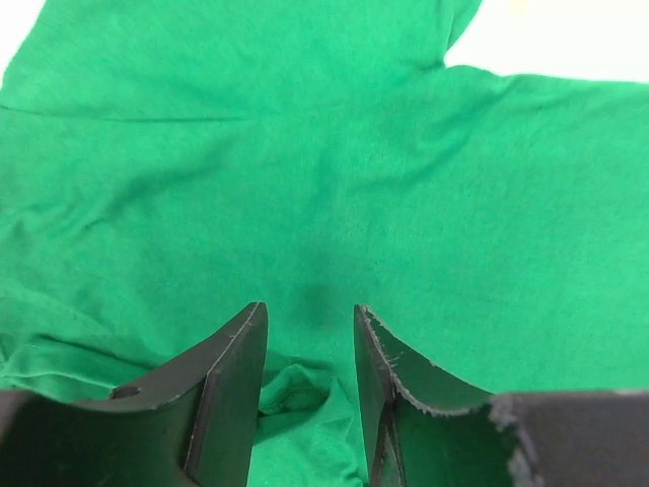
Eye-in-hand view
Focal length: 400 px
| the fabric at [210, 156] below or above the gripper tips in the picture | Above |
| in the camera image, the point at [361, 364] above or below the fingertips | Below |
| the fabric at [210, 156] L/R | Left |
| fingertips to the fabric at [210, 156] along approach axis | 3.0 in |
